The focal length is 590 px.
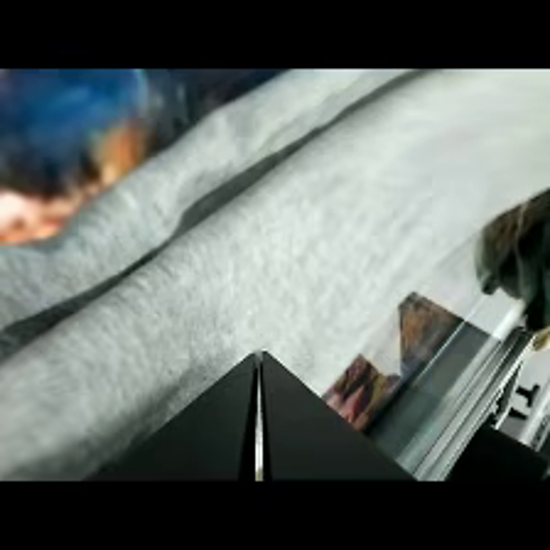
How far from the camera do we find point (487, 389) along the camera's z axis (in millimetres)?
610

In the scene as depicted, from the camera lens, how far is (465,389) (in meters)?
0.558

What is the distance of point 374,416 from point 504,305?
0.211 m

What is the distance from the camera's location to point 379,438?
18.05 inches

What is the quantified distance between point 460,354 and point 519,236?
14.2 centimetres

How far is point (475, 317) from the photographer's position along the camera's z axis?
54.5cm

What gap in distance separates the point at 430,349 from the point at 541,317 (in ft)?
1.000

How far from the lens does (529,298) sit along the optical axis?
62.2cm

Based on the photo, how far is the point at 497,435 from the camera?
57.8 centimetres

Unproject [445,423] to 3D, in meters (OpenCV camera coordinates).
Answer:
(0.175, 0.129, 0.546)

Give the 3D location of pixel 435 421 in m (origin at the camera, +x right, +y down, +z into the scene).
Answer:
(0.155, 0.118, 0.508)

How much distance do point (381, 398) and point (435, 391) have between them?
0.263ft

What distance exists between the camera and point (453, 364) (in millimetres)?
513

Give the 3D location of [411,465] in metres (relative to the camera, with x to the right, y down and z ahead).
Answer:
(0.131, 0.154, 0.499)

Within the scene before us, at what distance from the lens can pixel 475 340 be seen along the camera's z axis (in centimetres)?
53.5

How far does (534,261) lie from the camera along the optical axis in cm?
58.4
